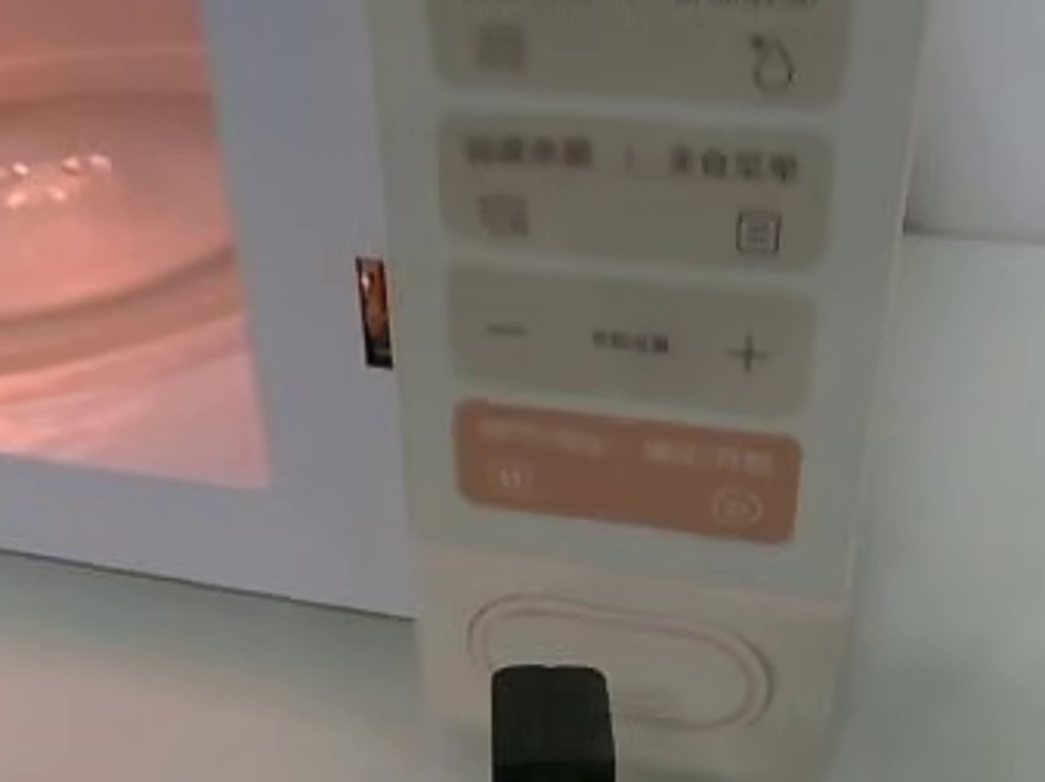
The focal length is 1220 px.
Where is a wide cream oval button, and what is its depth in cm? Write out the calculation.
Location: (684, 675)
Edges: (472, 639), (767, 690)
Span in the image = sqrt((767 - 472)**2 + (690 - 639)**2) = 299 px
Physical span ~ 5.7 cm
Depth = focal length * physical span / span in the image = 1220 * 5.7 / 299 = 23.3 cm
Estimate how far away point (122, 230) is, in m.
0.372
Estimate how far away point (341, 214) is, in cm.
20.1
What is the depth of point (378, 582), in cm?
26.7
